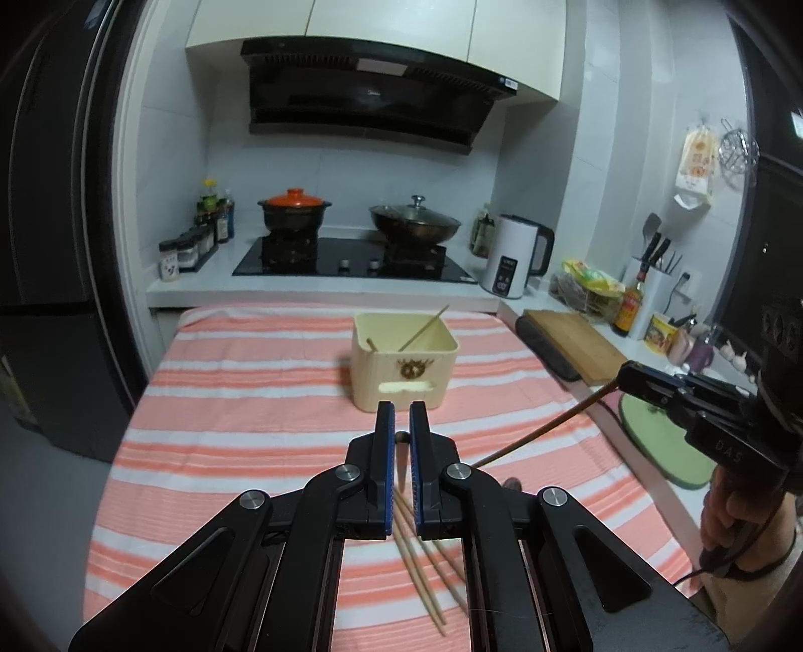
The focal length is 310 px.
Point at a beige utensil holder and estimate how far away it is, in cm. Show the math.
Position in the image: (419, 372)
Endpoints: (351, 362), (454, 363)
Size in the image = sqrt((454 - 351)^2 + (363 - 362)^2) = 103 px
Real size: about 16.2 cm
Distance from the camera = focal length * real size / size in the image = 310 * 16.2 / 103 = 48.8 cm
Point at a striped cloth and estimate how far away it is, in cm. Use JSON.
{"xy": [246, 403], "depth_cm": 46.4}
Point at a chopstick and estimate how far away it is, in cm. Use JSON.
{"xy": [416, 574], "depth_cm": 27.6}
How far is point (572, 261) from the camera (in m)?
0.983
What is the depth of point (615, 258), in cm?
87.0
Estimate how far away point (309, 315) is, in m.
0.722
